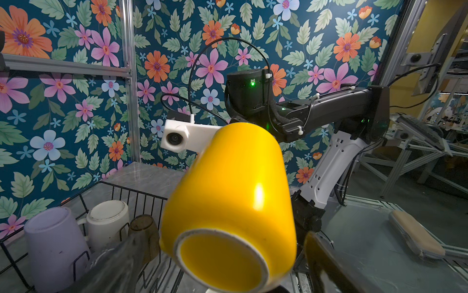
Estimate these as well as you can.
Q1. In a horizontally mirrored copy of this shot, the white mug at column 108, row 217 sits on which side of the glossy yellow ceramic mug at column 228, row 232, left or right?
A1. Right.

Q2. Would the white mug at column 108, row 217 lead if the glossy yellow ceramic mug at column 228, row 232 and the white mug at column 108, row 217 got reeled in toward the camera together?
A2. No.

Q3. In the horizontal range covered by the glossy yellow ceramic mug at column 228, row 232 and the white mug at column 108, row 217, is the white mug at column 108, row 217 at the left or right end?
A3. Left.

